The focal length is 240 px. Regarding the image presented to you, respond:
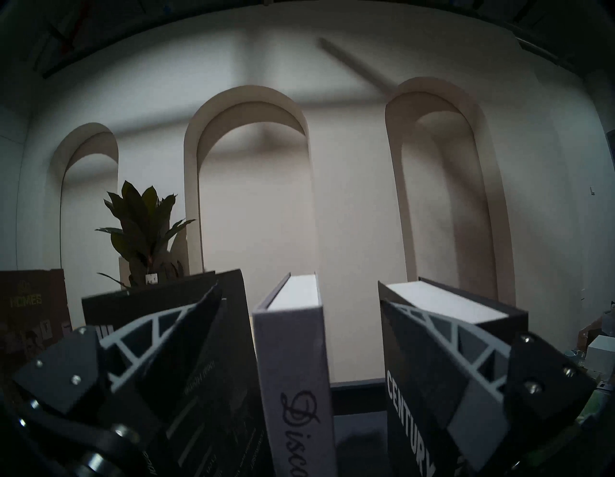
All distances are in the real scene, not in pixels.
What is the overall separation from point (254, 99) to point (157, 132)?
699 mm

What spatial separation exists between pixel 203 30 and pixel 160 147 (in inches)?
39.30

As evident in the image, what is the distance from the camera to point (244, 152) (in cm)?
159.9

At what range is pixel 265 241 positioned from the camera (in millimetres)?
1563

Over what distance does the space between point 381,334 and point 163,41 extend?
8.528 ft

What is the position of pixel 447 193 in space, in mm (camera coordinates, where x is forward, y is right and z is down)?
(1588, 1022, -321)

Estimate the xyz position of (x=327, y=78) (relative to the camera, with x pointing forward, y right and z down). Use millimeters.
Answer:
(1440, 153, -1053)

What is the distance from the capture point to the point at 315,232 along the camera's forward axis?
156.3cm

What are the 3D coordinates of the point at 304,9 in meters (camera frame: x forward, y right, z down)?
(1.482, 0.001, -1.735)

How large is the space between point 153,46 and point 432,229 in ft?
8.233

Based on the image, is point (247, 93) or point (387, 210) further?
point (247, 93)

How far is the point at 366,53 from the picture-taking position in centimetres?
145.6

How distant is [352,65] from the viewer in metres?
1.448

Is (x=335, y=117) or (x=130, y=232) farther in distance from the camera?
(x=335, y=117)

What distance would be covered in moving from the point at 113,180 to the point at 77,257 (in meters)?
0.671

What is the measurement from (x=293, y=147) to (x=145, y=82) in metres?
1.188

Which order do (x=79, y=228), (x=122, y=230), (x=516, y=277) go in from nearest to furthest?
(x=122, y=230) < (x=516, y=277) < (x=79, y=228)

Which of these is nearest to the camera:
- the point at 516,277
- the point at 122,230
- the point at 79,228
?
the point at 122,230

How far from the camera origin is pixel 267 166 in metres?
1.593

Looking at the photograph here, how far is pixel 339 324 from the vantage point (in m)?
1.343

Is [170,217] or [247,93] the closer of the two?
[170,217]

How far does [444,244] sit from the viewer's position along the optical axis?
5.130 feet

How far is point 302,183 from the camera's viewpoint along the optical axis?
1584 mm
